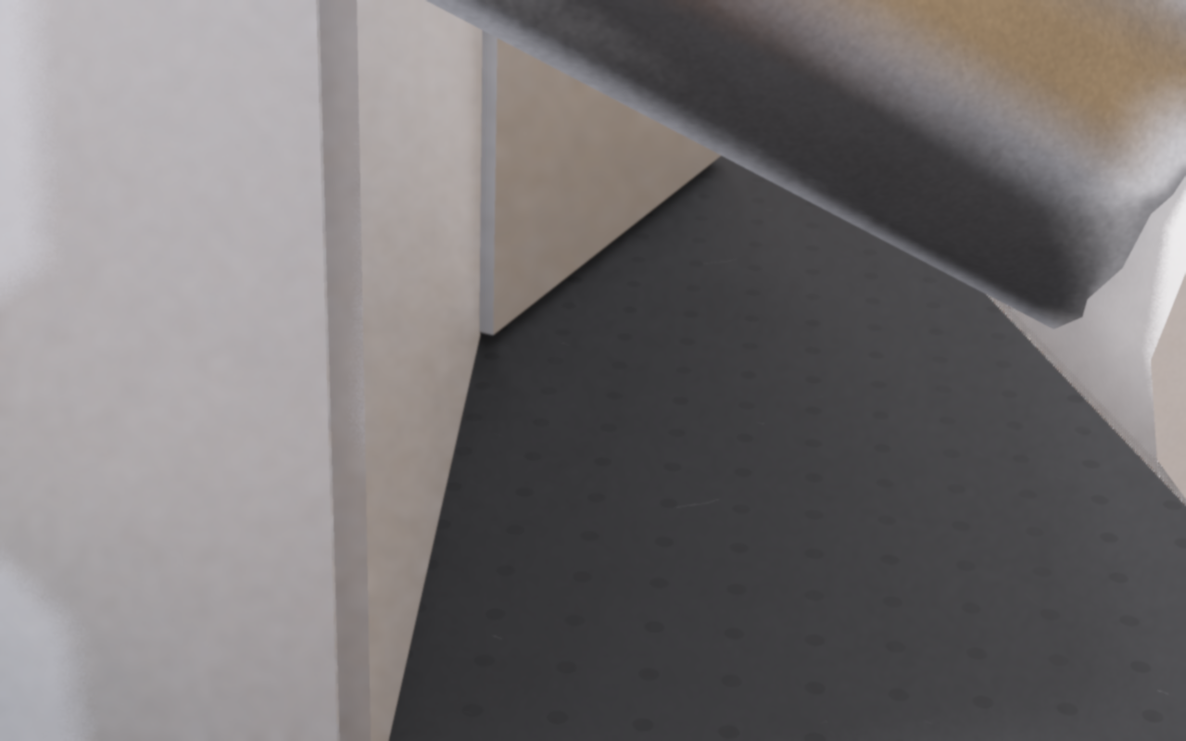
Find the depth of pixel (328,578). Roughly is fine. Tell me briefly. The depth is 486 millimeters.
In this picture, how far from the camera is pixel (861,127)? Roughly is fine. Tell me briefly. About 285 millimeters.
Camera distance of pixel (285,560)? Roughly is fine. Tell me briefly. Approximately 485 millimeters.
Is pixel (458,254) or pixel (258,425) the nearer one? Tell me briefly. Going with pixel (258,425).
Measure the straight-line distance from pixel (861,127) to pixel (458,254). Roughly is fine. Tell me briefly. The distance is about 389 millimeters.
